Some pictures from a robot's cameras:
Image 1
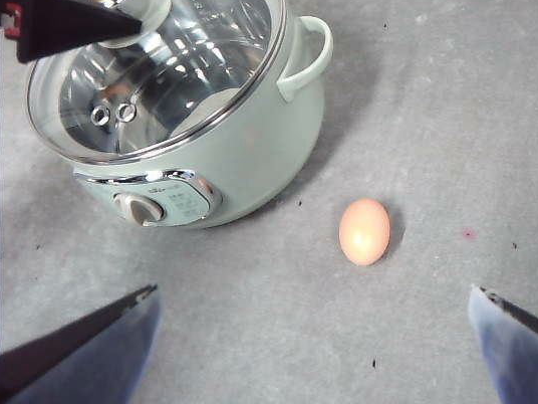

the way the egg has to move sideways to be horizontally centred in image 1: left.
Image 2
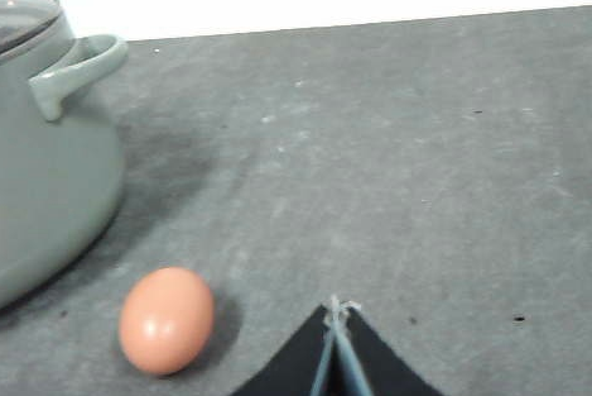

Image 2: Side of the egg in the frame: left.
